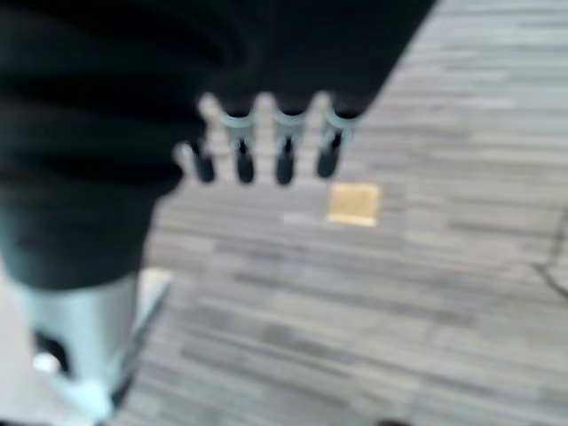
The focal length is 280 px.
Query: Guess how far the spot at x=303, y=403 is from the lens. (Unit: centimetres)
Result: 52.7 centimeters
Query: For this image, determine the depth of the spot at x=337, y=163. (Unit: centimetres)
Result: 13.3 centimeters
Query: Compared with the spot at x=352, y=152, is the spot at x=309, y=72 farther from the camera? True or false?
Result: False
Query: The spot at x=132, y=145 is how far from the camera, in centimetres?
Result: 7.7 centimeters
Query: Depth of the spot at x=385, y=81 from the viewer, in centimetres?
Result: 7.8 centimeters
